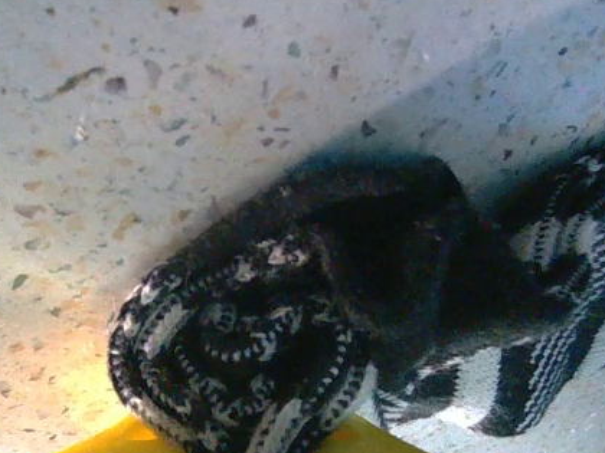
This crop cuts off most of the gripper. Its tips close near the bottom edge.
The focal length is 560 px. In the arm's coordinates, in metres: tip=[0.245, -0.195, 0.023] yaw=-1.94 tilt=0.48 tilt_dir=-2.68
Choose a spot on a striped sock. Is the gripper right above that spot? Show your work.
Striped sock: pixel (248, 363)
Going straight down, the gripper lands at: (207, 354)
Offset right in the picture ≈ 0.002 m
Offset up in the picture ≈ 0.022 m
Picture right, in the arm's axes = (cos(yaw), sin(yaw)) = (cos(-1.94), sin(-1.94)) = (-0.361, -0.933)
Picture up, in the arm's axes = (-sin(yaw), cos(yaw)) = (0.933, -0.361)
Move = offset right × picture right + offset up × picture up = 0.002 × (-0.361, -0.933) + 0.022 × (0.933, -0.361) = (0.020, -0.010) m
Target = tip + move = (0.245, -0.195) + (0.020, -0.010) = (0.265, -0.205) m
Length of the move = √(0.020² + (-0.010)²) = 0.022 m
Lined up (within 0.02 m)? 0.022 ≥ 0.02, so no
